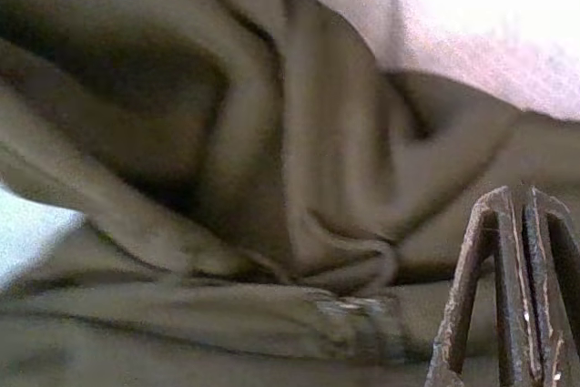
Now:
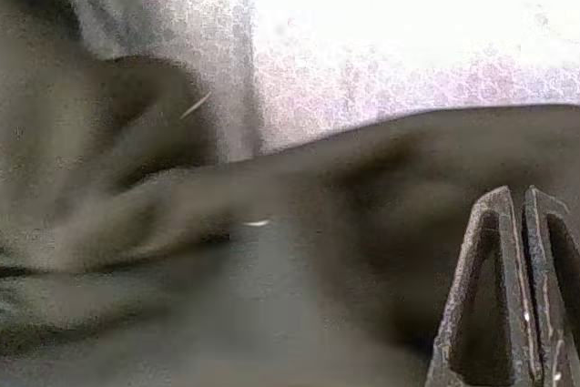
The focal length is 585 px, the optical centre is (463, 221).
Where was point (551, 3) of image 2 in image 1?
out of view
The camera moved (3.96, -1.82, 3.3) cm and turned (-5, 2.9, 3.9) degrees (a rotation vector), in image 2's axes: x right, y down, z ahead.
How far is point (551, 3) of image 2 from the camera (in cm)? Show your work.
Same point in image 1: out of view, so can't triangulate
Depth by eye ≈ 23.6 cm
